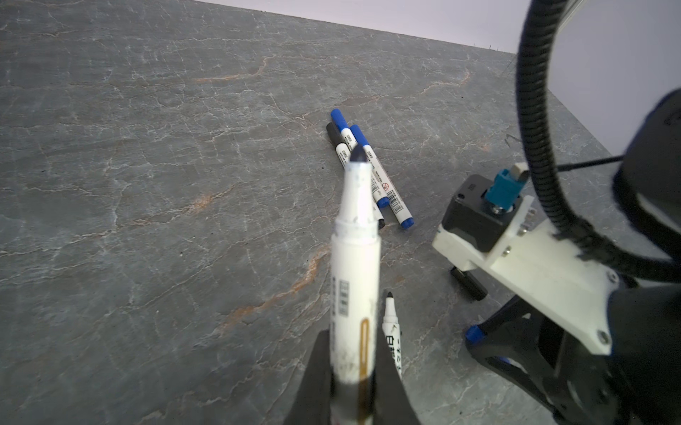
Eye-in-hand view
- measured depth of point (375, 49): 43.7 cm
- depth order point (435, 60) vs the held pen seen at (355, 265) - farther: point (435, 60)
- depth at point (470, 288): 22.6 cm
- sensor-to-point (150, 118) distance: 24.7 cm
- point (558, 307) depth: 11.4 cm
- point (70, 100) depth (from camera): 23.5 cm
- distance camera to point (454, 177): 31.1 cm
